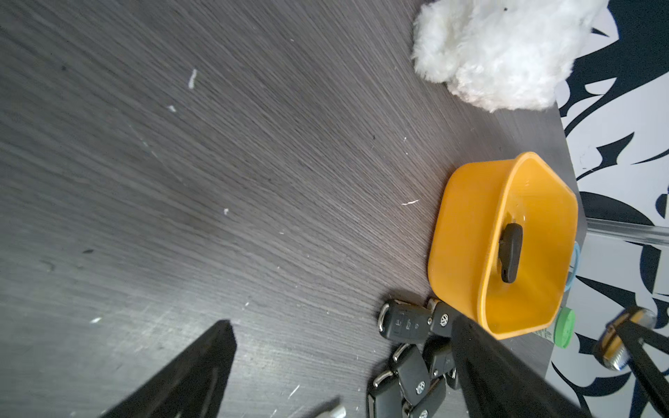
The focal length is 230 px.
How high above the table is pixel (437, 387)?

16mm

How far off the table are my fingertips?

79mm

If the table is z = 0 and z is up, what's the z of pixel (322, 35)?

0mm

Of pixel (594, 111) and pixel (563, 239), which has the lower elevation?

pixel (594, 111)

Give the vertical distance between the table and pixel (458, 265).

44mm

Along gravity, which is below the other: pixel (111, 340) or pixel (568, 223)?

pixel (111, 340)

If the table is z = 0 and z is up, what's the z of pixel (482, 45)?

53mm

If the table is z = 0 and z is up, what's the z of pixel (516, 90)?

64mm

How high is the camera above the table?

152mm

